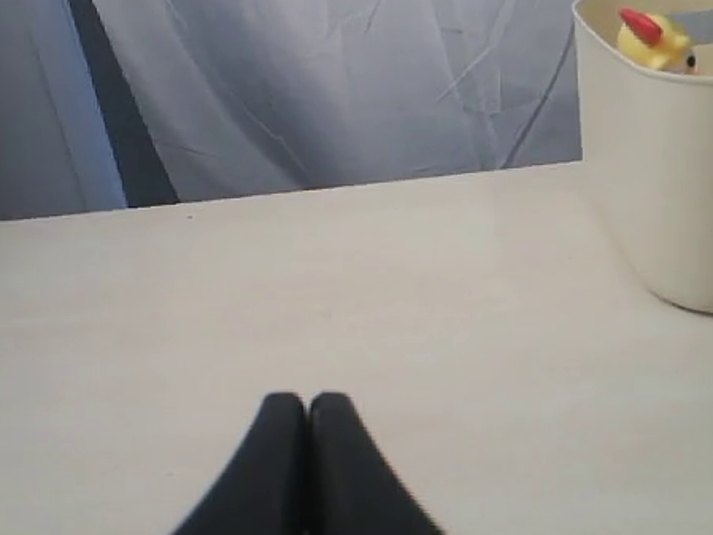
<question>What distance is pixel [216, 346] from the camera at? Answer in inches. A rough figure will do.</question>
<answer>Around 20 in</answer>
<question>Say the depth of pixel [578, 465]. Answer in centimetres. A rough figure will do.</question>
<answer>Around 38 cm</answer>
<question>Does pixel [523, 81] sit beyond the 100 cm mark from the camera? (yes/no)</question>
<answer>No</answer>
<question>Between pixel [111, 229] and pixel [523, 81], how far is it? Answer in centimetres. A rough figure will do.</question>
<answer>Around 44 cm</answer>
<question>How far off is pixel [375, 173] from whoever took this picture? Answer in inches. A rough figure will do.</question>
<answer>Around 35 in</answer>
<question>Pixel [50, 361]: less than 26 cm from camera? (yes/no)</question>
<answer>No</answer>
